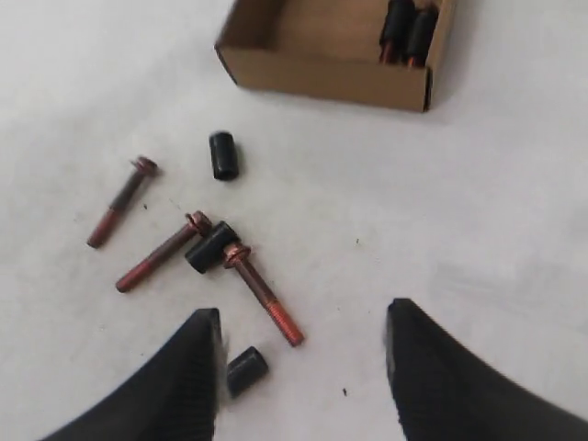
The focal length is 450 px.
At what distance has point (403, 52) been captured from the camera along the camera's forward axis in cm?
32.5

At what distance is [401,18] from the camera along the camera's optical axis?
32.6cm

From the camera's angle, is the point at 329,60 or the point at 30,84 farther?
the point at 30,84

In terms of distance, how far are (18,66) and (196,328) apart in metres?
0.425

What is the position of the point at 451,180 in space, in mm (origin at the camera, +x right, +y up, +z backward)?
(96, 13, -287)

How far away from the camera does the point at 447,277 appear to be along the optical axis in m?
0.265

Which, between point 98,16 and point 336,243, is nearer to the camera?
point 336,243

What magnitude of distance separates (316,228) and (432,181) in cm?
8.0

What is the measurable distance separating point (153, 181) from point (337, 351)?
182 millimetres

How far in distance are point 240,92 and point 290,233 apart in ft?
0.416

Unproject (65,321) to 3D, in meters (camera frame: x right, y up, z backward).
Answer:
(-0.158, -0.081, -0.308)

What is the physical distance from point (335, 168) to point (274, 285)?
0.292 ft

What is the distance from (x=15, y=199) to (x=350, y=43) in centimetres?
28.9

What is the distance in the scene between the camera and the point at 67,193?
351mm

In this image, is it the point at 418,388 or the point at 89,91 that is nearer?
the point at 418,388

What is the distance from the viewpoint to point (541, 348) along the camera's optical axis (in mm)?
240

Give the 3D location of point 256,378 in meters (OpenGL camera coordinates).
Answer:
(-0.024, -0.101, -0.258)

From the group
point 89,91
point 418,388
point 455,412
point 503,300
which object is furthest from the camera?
point 89,91

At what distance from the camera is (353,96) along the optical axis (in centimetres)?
32.0

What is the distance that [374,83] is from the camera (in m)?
0.299

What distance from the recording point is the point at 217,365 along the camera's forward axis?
11.3 centimetres

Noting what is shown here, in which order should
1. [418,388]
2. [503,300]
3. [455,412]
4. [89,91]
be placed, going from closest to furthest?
1. [455,412]
2. [418,388]
3. [503,300]
4. [89,91]

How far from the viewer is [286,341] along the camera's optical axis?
0.890 feet
